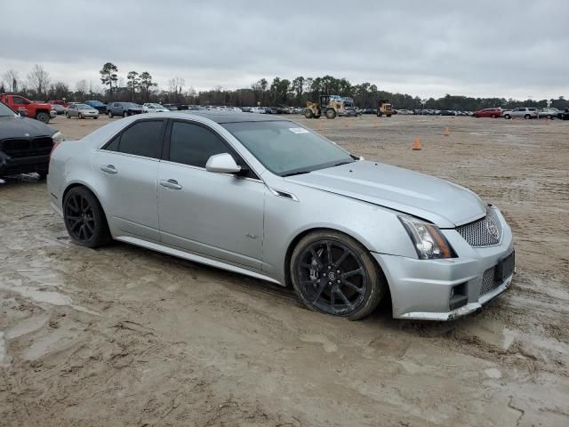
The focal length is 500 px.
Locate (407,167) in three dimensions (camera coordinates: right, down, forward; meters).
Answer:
(3.01, -1.12, 12.23)

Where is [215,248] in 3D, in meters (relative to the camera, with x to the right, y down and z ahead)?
(-0.59, 0.30, 4.31)

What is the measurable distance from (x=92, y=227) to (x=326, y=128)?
28452 mm

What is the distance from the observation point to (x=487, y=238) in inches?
148

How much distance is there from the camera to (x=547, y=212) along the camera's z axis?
7480 mm

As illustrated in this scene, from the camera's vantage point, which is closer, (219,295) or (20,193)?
(219,295)

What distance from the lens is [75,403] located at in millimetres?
2756

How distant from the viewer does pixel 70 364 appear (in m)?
3.14

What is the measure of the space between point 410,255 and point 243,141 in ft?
5.94

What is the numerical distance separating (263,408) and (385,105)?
73.8 metres

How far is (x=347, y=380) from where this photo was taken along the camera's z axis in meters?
2.99

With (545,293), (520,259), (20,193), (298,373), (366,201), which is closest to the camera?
(298,373)

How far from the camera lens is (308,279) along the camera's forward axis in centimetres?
386

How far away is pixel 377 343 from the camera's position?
3.42 metres

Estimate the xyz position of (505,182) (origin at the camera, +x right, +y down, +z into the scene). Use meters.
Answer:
(4.51, -0.63, 10.22)

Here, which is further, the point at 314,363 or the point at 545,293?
the point at 545,293

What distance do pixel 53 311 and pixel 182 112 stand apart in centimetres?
223

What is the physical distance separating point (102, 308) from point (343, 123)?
136 ft

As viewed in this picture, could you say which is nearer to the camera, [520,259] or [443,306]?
[443,306]

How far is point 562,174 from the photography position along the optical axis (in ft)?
37.4

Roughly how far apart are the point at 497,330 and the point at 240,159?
7.86ft

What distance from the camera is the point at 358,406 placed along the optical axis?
9.01ft

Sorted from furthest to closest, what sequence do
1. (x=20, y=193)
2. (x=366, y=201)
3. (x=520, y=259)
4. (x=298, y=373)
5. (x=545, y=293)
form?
(x=20, y=193), (x=520, y=259), (x=545, y=293), (x=366, y=201), (x=298, y=373)
